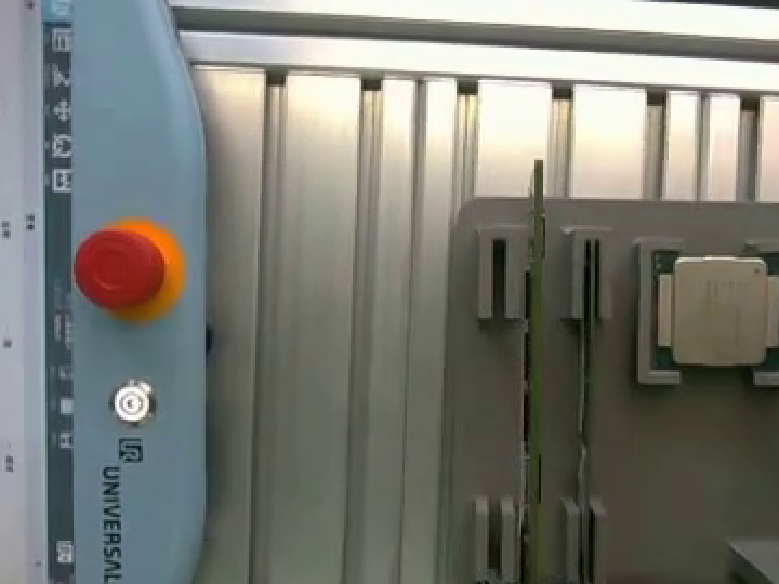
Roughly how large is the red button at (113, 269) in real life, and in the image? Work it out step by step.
True size ≈ 3.0 cm
Opposite edges: (74, 269), (165, 269)
Size in pixels = 165 - 74 = 91 px
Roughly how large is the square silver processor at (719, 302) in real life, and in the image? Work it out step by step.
True size ≈ 4.3 cm
Opposite edges: (719, 258), (719, 366)
Size in pixels = 366 - 258 = 108 px
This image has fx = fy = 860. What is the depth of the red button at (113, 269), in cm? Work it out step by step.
Distance = focal length · true size / size in pixels = 860 · 3.0 / 91 = 28.4 cm
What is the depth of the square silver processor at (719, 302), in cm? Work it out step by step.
Distance = focal length · true size / size in pixels = 860 · 4.3 / 108 = 34.2 cm
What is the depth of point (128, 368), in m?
0.317
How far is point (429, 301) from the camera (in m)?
0.359
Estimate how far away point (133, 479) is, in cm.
32.0
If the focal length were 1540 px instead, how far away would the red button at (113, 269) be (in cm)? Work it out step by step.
Distance = focal length · true size / size in pixels = 1540 · 3.0 / 91 = 50.8 cm
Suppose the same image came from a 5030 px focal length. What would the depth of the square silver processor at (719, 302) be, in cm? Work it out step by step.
Distance = focal length · true size / size in pixels = 5030 · 4.3 / 108 = 200.3 cm
